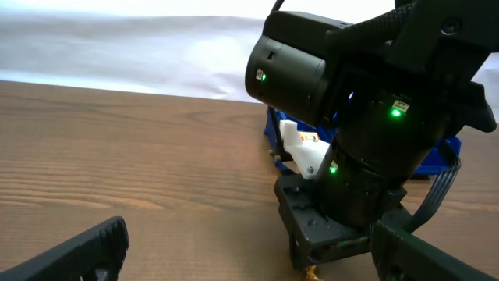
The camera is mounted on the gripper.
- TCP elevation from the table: 7 inches
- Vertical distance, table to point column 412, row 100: 8 inches
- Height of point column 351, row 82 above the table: 8 inches
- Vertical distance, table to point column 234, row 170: 0 inches
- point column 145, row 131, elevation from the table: 0 inches
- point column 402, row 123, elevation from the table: 8 inches
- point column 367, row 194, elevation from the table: 5 inches
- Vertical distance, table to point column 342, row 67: 8 inches
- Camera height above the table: 10 inches
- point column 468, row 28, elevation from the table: 10 inches
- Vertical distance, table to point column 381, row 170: 6 inches
